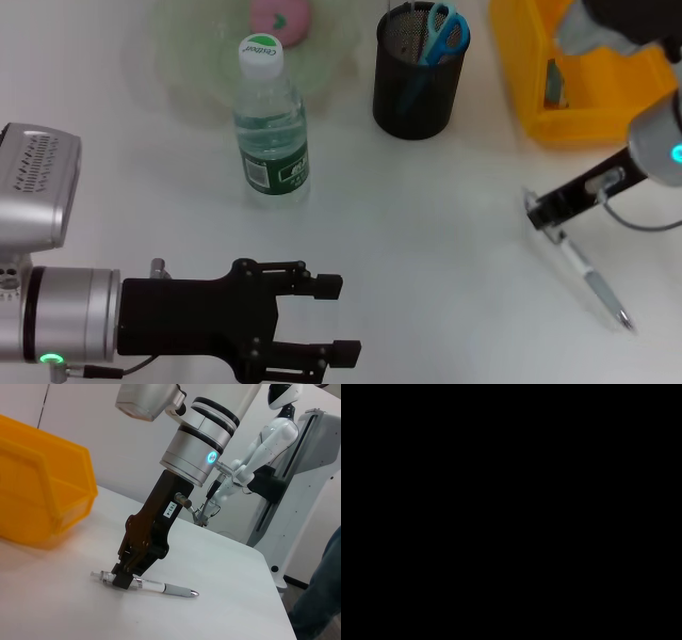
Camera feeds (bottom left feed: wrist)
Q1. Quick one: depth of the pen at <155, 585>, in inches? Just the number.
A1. 16.3

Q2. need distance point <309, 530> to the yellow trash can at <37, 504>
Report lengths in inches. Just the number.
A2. 101.5

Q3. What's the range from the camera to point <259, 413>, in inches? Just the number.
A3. 92.0

